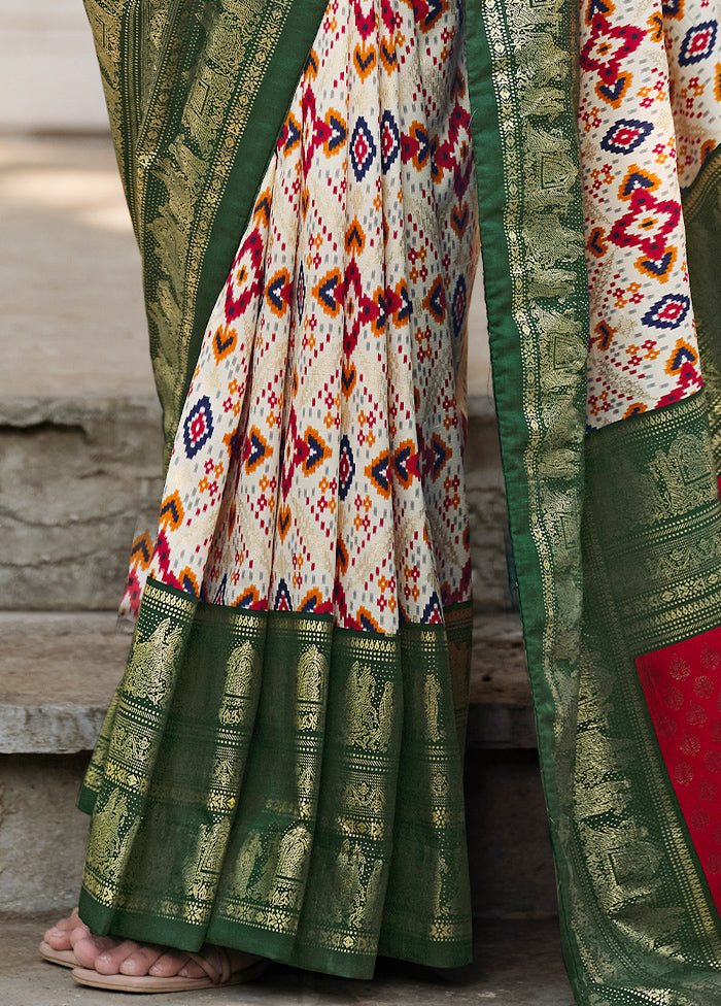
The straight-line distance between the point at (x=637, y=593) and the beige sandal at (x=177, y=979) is 1.5 feet.
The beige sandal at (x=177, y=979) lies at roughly 4.3 feet from the camera.
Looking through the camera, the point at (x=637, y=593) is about 4.4 feet away.
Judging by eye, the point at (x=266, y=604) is 4.4 feet from the camera.
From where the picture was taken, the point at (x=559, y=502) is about 4.3 feet away.
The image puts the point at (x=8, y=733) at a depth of 4.8 feet.
